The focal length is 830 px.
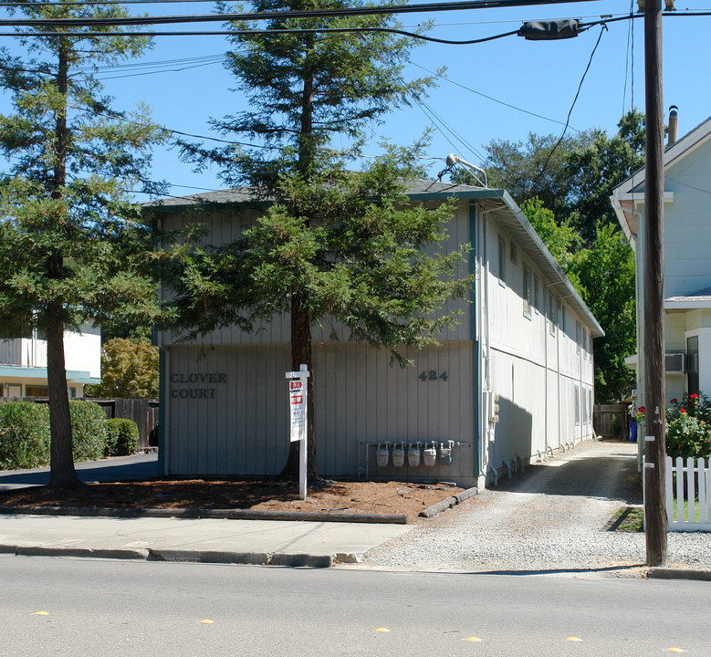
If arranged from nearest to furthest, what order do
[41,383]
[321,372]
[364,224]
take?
[364,224], [321,372], [41,383]

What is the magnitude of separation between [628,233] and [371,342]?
30.9 feet

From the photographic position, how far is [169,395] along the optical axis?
18.2 meters

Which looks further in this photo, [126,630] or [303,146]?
[303,146]

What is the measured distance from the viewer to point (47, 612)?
7.11 m

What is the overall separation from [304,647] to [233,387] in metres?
12.1

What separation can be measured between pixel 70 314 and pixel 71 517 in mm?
3398

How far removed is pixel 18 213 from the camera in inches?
512

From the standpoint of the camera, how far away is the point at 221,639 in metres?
6.28

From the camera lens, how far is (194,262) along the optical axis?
13.9m

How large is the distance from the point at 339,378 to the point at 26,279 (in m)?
6.77

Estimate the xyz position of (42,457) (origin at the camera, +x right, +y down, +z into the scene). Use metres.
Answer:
(-8.69, 3.58, 22.92)

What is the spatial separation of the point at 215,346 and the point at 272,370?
1.35m

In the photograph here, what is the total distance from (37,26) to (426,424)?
10301mm

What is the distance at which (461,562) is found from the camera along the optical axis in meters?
9.93

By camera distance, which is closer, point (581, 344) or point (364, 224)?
point (364, 224)

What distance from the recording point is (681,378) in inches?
656

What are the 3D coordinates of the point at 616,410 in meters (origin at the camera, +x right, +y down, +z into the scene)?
(13.09, 4.10, 41.44)

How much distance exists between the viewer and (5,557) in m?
10.4

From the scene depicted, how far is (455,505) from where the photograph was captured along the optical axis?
14367 millimetres

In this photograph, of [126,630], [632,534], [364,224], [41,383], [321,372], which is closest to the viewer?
[126,630]

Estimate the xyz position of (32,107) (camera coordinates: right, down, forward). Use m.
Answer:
(-5.44, -3.73, 13.91)

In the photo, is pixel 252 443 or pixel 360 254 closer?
pixel 360 254
